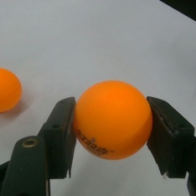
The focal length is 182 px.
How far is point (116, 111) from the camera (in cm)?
6.7
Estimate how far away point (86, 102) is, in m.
0.074
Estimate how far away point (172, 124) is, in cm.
7.0
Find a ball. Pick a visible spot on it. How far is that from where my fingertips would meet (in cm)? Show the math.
Where the fingertips would meet: pixel (108, 112), depth ≈ 11.4 cm
Ball: pixel (112, 120), depth ≈ 6.7 cm
Forward = object depth − fingertip depth = 6.7 − 11.4 = -4.7 cm
Right of the fingertips ≈ -0.2 cm
Down from the fingertips ≈ 0.0 cm
Total distance = √(forward² + right² + down²) = √((-4.7)² + (-0.2)² + 0.0²) = 4.7 cm
